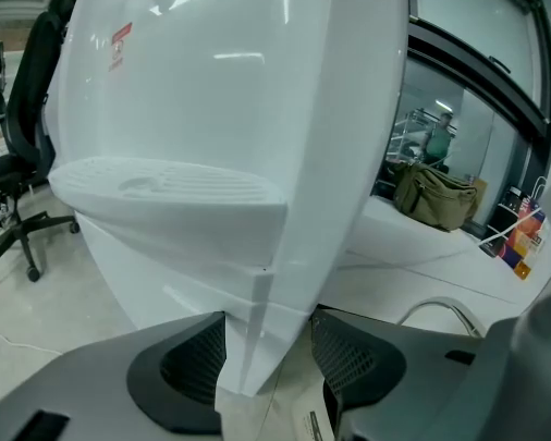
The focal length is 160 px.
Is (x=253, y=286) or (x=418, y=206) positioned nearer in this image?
(x=253, y=286)

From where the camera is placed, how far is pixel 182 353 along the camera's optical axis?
0.183ft

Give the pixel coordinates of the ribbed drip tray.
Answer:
[166, 180]

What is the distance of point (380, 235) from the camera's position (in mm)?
347

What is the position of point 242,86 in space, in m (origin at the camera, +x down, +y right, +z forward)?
(-0.076, -0.018, 0.078)

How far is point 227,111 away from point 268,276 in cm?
9.9

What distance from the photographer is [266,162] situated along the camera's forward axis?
0.09m

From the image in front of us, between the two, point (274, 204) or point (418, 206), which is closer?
point (274, 204)

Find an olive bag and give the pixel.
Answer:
[438, 192]

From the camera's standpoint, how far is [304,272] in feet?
0.27

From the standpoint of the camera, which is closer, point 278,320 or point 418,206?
point 278,320

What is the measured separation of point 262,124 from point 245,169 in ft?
0.09

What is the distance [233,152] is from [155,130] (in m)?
0.07

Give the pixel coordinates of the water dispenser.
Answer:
(236, 103)

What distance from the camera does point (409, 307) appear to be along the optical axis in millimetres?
383

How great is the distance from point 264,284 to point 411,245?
414 millimetres

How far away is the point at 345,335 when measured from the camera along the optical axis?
0.07 m

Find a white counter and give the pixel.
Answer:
(433, 260)

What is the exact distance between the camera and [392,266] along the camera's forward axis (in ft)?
1.19

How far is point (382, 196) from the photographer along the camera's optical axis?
1.841 ft

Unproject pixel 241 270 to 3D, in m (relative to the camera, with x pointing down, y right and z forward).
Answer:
(0.030, -0.020, 0.093)
